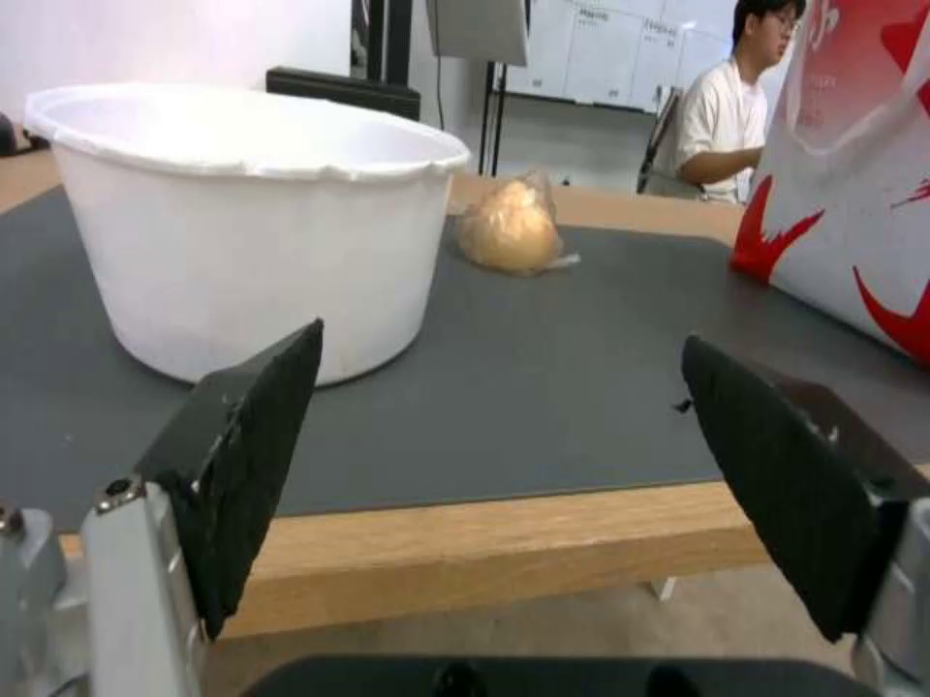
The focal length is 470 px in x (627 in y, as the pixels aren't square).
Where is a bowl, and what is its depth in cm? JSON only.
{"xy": [244, 222], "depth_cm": 21.8}
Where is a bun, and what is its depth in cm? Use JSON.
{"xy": [511, 228], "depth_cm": 42.3}
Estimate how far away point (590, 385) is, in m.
0.338
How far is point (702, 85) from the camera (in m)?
1.974
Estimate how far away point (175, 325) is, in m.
0.241
